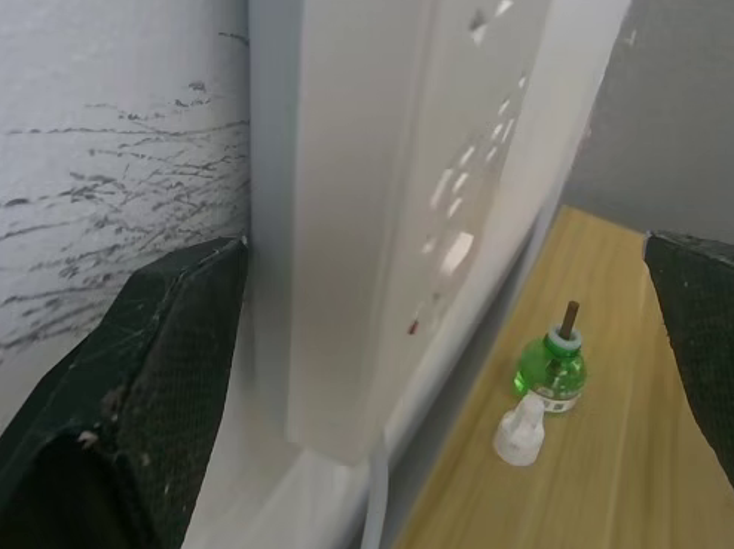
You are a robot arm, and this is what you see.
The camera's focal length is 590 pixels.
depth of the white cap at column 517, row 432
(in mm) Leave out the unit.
320

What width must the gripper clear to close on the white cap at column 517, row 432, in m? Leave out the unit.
0.024

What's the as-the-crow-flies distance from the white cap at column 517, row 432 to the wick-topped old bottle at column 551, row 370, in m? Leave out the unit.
0.052

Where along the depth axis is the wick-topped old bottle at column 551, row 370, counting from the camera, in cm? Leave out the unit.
35.7

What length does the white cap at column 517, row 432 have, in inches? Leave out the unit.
1.5

